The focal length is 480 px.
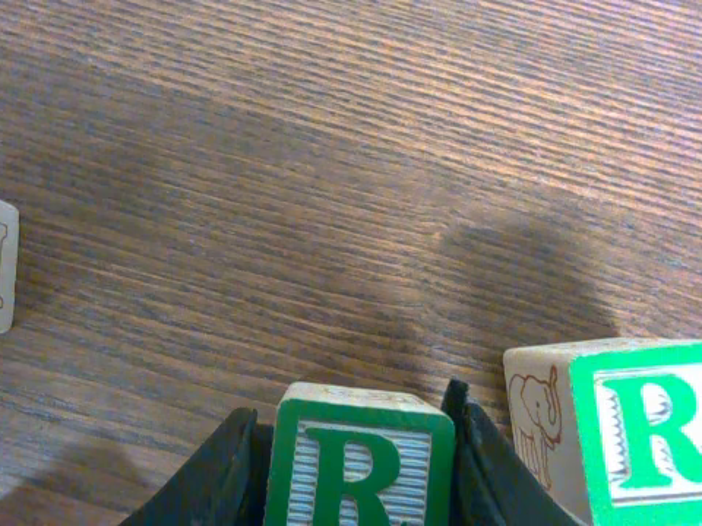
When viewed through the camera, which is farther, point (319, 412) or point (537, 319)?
point (537, 319)

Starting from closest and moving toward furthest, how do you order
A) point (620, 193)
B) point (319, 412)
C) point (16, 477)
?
point (319, 412), point (16, 477), point (620, 193)

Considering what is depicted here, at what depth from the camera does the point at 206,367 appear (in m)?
0.12

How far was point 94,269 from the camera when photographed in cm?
11.7

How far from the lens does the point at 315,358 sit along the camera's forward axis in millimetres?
118

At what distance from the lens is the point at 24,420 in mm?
110

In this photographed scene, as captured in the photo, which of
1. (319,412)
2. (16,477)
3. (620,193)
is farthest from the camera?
(620,193)

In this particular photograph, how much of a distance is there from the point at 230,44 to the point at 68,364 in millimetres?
94

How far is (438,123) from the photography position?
130 millimetres

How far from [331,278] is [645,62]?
10.9 centimetres

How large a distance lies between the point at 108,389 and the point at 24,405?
0.81 inches

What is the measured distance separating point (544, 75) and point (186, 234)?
10.8cm

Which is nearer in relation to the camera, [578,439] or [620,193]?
[578,439]

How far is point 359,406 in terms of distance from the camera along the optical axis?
7.3cm

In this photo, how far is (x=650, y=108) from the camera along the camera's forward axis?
136mm

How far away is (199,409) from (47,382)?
0.124 feet

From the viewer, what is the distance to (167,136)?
12.4cm

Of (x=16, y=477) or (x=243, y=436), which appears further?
(x=16, y=477)

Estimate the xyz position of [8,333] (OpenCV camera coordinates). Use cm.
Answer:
(-8.5, 1.8, 11.3)

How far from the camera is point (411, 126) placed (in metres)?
0.13

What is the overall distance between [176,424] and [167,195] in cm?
5.8

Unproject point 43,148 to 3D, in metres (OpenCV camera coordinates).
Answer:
(-0.082, -0.030, 0.121)

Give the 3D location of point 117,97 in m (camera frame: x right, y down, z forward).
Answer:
(-0.063, -0.045, 0.124)
